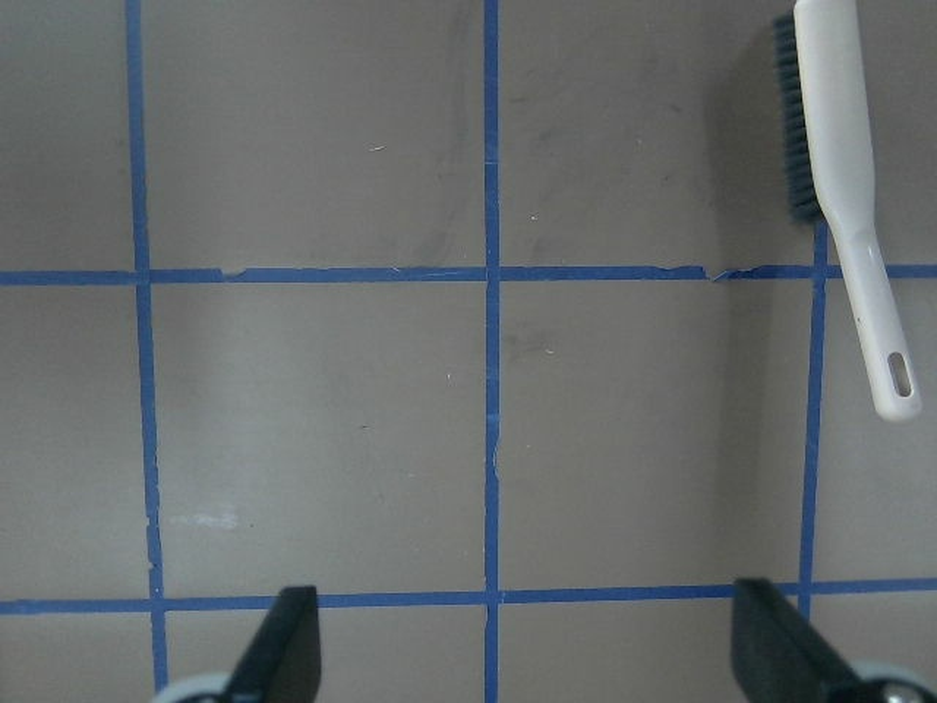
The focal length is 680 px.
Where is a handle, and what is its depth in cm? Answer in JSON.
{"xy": [896, 394], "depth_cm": 41.1}
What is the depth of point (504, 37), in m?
0.465
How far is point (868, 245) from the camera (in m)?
0.431
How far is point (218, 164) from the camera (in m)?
0.466
